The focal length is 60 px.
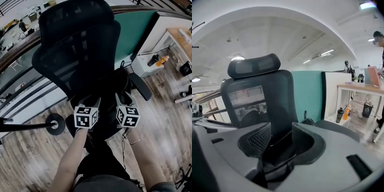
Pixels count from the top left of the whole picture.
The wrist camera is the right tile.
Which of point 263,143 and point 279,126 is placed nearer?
point 263,143

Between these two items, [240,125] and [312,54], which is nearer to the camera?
[240,125]

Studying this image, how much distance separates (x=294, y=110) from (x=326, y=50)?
564.5 centimetres

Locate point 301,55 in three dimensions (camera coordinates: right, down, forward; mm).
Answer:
(1279, -3608, 4516)

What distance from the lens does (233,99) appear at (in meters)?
0.263

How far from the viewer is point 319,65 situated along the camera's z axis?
4.742m

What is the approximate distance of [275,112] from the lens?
0.353m

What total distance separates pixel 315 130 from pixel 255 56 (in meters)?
4.918

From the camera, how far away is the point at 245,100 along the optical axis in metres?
0.295

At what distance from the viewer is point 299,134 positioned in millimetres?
82

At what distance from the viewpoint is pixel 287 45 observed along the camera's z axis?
120.97 inches

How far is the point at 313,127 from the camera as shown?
0.080 m

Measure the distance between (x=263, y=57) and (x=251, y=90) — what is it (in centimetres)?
26.4

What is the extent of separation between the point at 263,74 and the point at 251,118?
30.4cm

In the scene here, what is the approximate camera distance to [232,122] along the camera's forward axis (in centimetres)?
24.0

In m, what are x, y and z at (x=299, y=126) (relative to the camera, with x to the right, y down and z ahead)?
(0.021, 0.051, 0.091)

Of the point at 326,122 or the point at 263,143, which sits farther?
the point at 326,122
